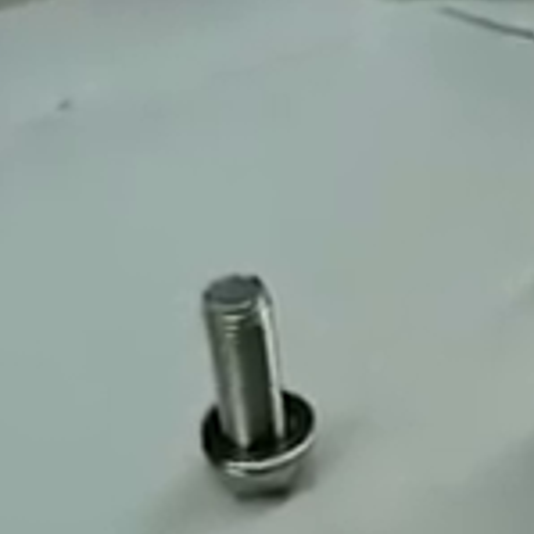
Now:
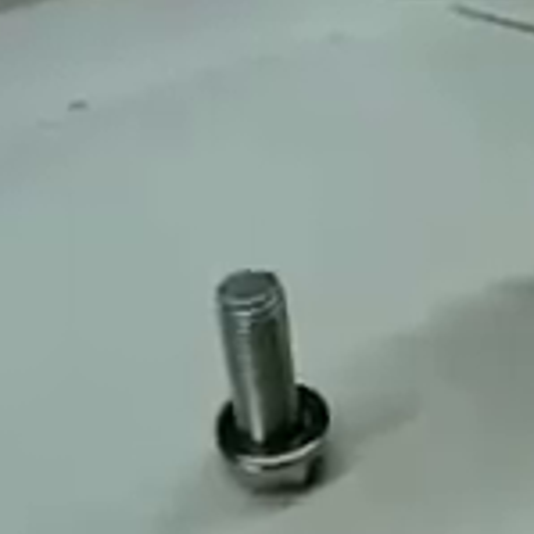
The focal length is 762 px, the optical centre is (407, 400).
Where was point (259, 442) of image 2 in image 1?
[245, 447]
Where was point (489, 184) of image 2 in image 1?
[477, 189]
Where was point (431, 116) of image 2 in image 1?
[420, 120]
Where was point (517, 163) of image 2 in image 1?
[506, 168]
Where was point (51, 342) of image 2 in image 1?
[40, 344]
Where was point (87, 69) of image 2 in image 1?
[77, 70]
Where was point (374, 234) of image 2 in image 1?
[362, 239]
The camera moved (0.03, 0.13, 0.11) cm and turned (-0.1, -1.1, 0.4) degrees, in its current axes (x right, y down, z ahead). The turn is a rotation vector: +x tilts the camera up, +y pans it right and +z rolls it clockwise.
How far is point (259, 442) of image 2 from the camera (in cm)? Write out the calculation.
Same point in image 1: (245, 447)
Lens distortion: small
Without the rotation = (245, 447) rotated by (0.1, 1.1, -0.4) degrees = (261, 447)
Disparity in y = 447 - 442 = 5 px, too small to triangulate
Estimated depth ≈ 23.0 cm
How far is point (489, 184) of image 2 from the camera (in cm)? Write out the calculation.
Same point in image 1: (477, 189)
Lens distortion: too large to triangulate
Estimated depth ≈ 40.2 cm
